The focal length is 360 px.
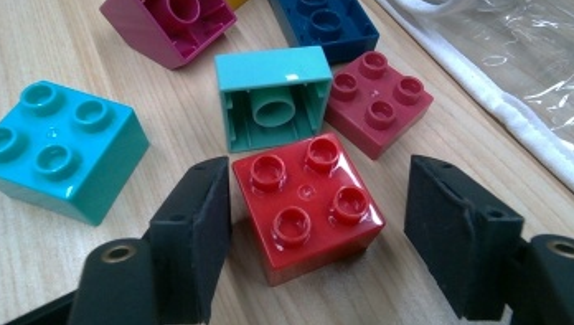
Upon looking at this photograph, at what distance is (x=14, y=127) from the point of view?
3.72 inches

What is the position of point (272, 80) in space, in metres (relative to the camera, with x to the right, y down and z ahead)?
(-0.004, -0.022, 0.097)

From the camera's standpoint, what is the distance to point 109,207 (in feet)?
0.36

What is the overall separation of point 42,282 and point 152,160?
0.147 ft

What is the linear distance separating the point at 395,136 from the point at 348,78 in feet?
0.08

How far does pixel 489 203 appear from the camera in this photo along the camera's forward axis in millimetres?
68

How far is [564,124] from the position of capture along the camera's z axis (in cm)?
13.5

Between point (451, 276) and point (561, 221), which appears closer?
point (451, 276)

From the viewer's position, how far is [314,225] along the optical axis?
0.09 m

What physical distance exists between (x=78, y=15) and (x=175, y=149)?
83 millimetres

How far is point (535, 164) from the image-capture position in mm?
127

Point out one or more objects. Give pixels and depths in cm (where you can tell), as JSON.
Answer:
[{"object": "dark blue brick", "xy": [320, 4], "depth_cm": 14.5}, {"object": "turquoise brick", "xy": [56, 149], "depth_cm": 9.3}, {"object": "clear bag", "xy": [550, 65]}, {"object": "dark red brick", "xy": [375, 101], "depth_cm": 11.9}, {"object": "magenta brick", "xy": [167, 12], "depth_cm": 12.5}, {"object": "teal brick", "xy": [274, 106], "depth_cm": 11.2}]

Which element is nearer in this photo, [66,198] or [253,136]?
[66,198]

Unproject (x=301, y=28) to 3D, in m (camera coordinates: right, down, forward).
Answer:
(0.006, -0.054, 0.144)

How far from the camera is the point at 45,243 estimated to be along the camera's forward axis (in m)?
0.10

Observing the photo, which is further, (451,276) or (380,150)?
(380,150)

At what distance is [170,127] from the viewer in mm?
125

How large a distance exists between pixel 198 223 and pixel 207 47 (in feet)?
0.33
